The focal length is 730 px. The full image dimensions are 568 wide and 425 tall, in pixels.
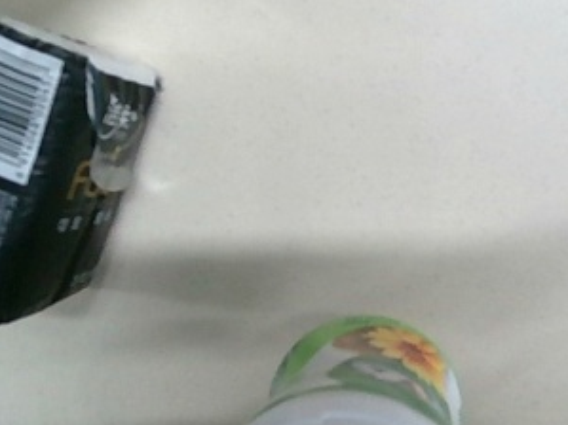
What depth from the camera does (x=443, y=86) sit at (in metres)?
0.224

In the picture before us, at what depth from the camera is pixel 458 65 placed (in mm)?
222

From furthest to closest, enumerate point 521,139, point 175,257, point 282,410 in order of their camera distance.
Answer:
1. point 175,257
2. point 521,139
3. point 282,410

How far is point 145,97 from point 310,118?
0.049 metres

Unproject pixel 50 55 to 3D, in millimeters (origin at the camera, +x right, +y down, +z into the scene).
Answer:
(-54, -37, 184)

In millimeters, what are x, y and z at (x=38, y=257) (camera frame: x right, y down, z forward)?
(-62, 12, 201)

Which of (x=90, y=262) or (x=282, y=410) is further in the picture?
(x=90, y=262)

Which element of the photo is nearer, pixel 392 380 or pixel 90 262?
pixel 392 380

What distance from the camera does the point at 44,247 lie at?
0.202 m

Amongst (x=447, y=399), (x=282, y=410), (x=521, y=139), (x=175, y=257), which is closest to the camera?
(x=282, y=410)

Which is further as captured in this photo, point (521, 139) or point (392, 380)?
point (521, 139)

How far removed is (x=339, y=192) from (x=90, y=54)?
3.26 inches

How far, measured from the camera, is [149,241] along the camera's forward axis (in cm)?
24.4

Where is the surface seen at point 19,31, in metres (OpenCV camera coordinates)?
(-0.062, -0.043, 0.186)

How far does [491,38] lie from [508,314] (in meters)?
0.088

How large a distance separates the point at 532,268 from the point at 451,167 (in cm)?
4.2

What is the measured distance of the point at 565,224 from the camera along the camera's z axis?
0.730ft

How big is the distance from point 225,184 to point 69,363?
7.9 cm

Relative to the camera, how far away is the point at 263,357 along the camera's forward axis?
24.3cm

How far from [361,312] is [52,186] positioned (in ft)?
0.329

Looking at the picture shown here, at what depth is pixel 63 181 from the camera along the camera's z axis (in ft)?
0.646

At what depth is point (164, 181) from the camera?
0.790 ft

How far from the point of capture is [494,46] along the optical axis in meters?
0.220
